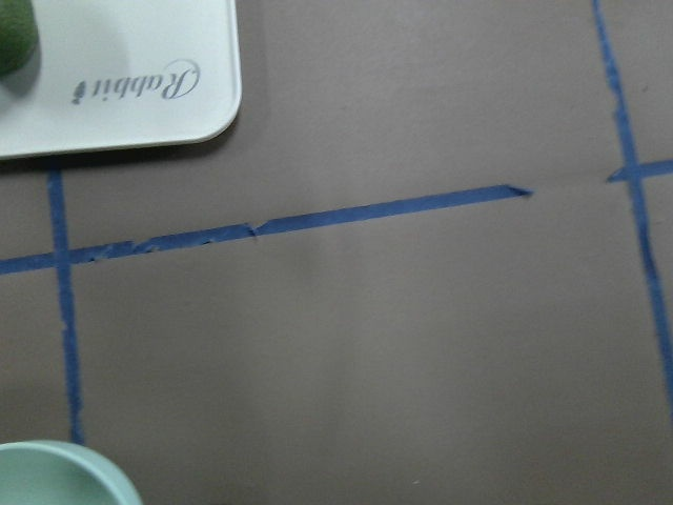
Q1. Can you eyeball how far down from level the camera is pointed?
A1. 85 deg

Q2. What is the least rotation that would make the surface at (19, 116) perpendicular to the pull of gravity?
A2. 3 deg

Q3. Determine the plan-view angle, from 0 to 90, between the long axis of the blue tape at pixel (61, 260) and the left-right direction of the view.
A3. 82 deg

